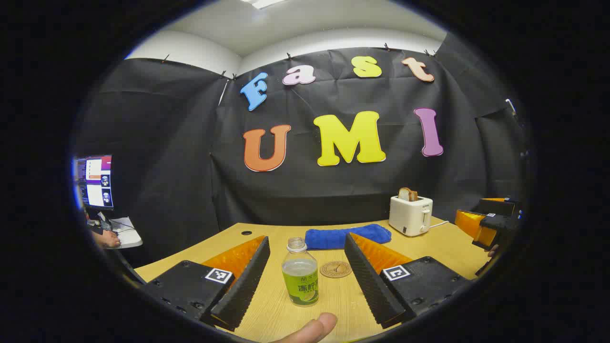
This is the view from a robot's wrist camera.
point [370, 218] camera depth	66.4 centimetres
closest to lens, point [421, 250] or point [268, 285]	Point [268, 285]
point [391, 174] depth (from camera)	63.3 centimetres
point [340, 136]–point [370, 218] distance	47.4 centimetres
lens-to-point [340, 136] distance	68.4 centimetres
